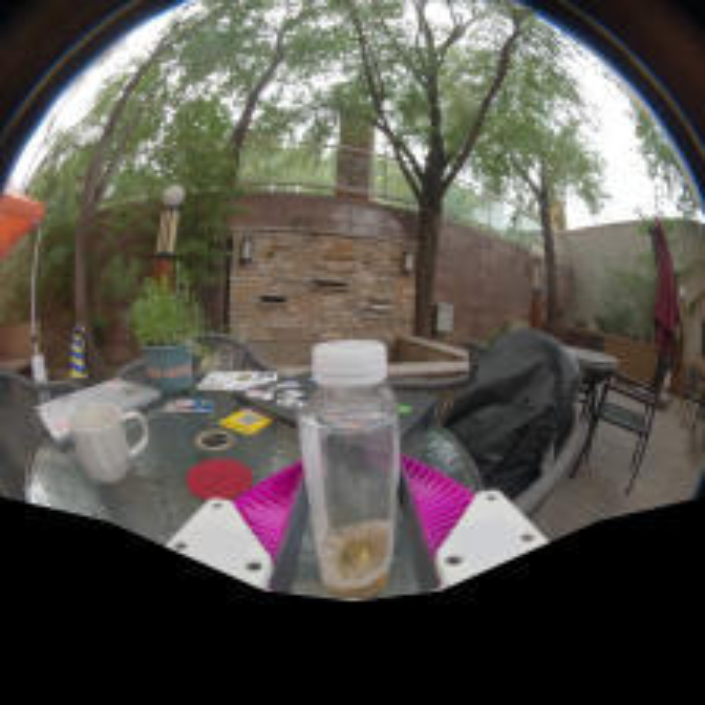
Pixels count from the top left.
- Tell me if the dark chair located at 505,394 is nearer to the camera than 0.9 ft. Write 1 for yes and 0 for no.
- 0
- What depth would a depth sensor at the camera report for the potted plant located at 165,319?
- Approx. 1.7 ft
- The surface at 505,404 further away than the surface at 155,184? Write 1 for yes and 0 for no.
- 0
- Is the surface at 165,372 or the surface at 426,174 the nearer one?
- The surface at 165,372
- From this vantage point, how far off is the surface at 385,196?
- Approx. 11.3 ft
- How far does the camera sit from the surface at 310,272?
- Approx. 10.4 ft
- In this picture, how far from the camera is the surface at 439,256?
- Approx. 12.7 ft
